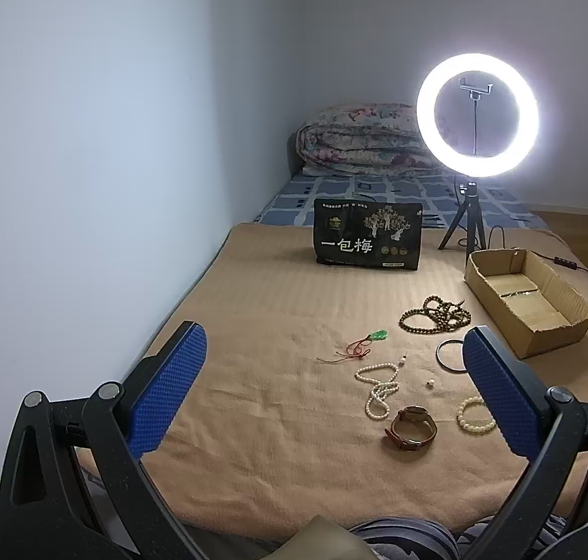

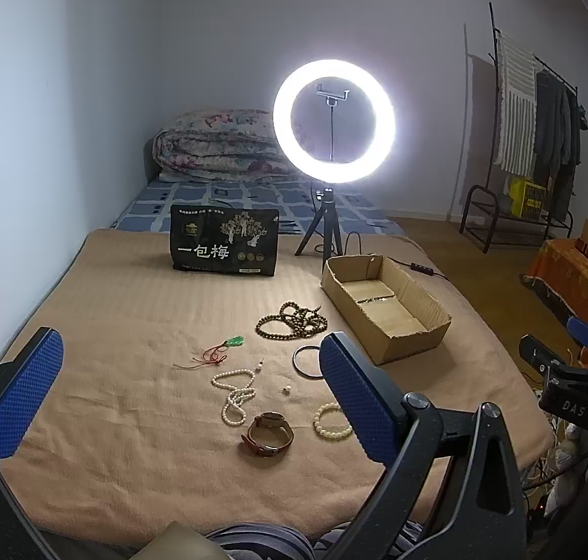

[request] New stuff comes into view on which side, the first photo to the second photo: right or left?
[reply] right
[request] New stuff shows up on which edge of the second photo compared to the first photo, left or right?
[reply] right
